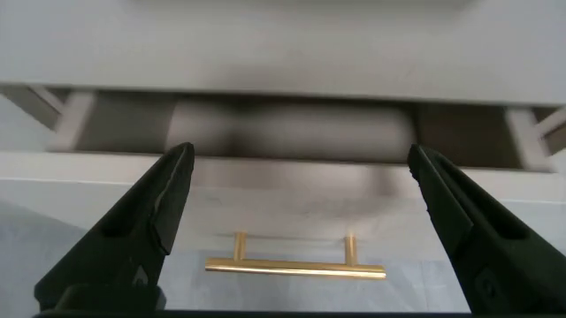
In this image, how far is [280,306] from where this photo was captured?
1.963ft

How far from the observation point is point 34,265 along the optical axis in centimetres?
63.3

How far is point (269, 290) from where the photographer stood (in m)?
0.616

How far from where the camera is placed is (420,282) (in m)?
0.632

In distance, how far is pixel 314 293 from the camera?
616 mm

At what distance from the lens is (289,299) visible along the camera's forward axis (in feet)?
2.000

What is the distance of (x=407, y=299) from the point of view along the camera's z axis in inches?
24.25
